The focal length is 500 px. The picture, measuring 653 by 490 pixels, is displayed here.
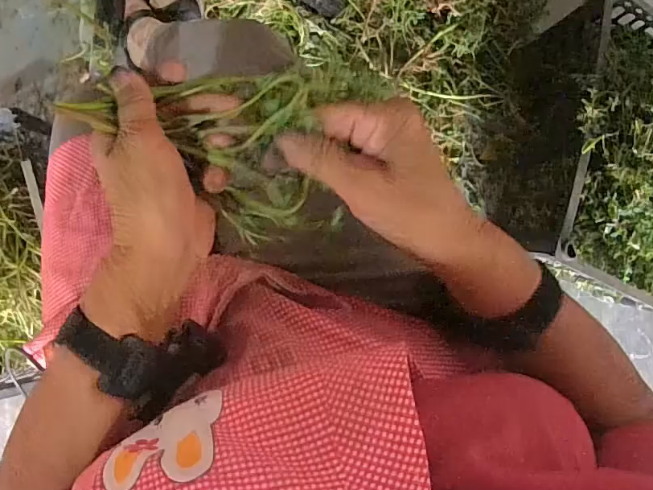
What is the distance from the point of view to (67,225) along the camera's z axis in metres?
0.373

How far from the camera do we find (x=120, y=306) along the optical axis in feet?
0.776

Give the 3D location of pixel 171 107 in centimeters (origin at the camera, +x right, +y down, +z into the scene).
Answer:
(-8.9, -8.2, 27.4)

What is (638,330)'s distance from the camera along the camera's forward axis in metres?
1.017

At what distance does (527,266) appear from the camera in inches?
10.58

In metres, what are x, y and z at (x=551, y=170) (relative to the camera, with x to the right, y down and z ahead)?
(0.392, -0.126, 0.787)

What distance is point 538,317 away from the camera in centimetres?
27.7

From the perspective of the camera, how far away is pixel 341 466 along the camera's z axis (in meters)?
0.193

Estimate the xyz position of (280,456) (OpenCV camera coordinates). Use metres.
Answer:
(-0.017, 0.090, 0.197)

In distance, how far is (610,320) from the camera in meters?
1.023

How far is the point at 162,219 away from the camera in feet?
0.788

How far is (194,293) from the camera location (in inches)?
13.16
